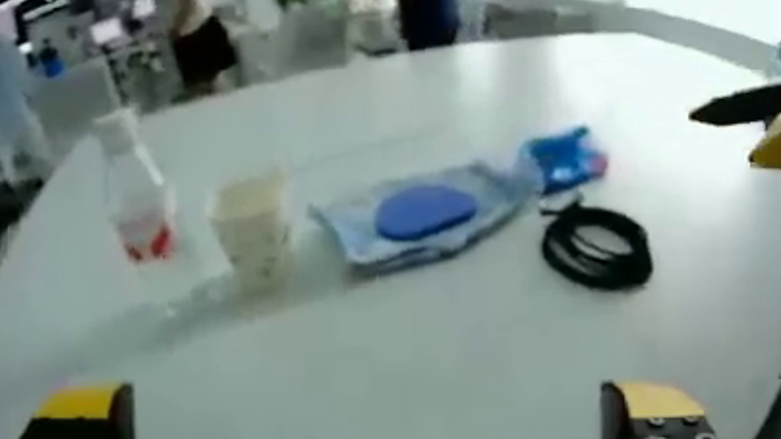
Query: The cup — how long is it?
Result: 0.098 metres
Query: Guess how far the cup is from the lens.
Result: 0.337 metres
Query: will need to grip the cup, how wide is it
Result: 0.059 metres
